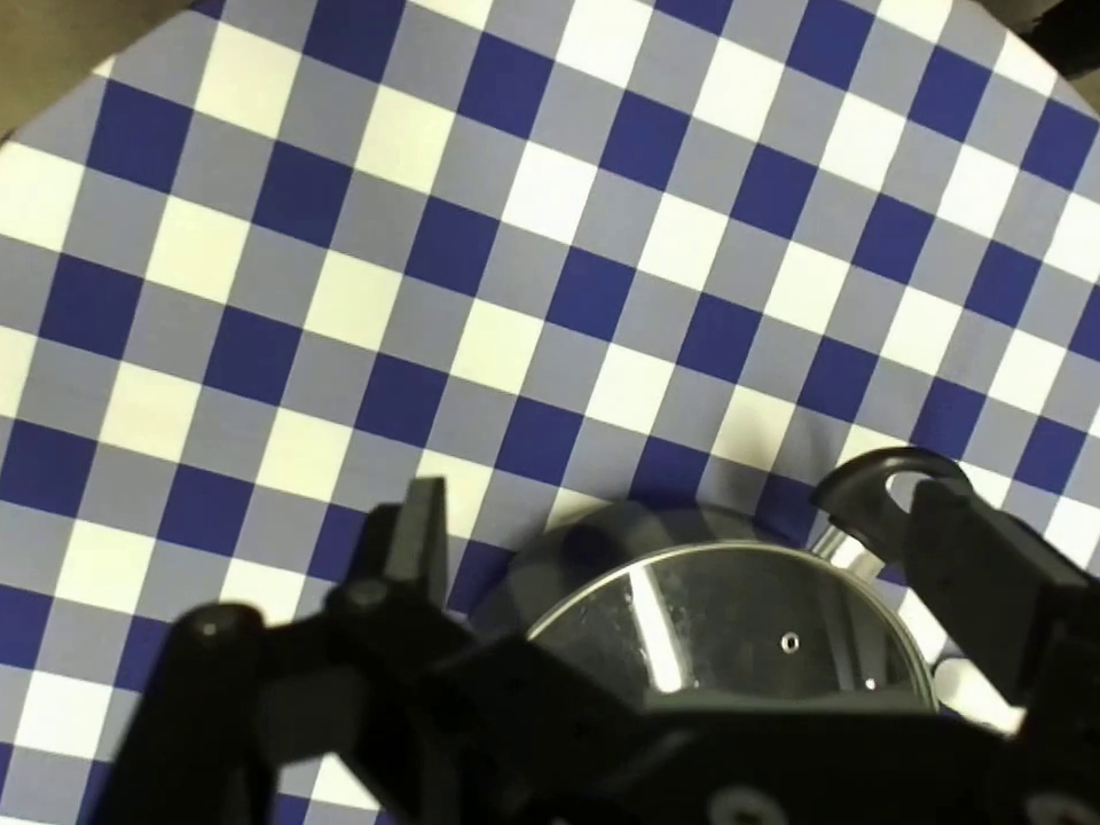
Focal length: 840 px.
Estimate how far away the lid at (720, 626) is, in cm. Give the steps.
Physical span ≈ 18.2 cm
Edge pixels: (535, 625), (903, 627)
Apparent span = √((903 - 535)² + (627 - 625)²) = 368 px
Depth = focal length · physical span / apparent span = 840 · 18.2 / 368 = 41.5 cm
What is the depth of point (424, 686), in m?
0.095
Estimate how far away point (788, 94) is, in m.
0.461
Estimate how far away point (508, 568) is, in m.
0.486
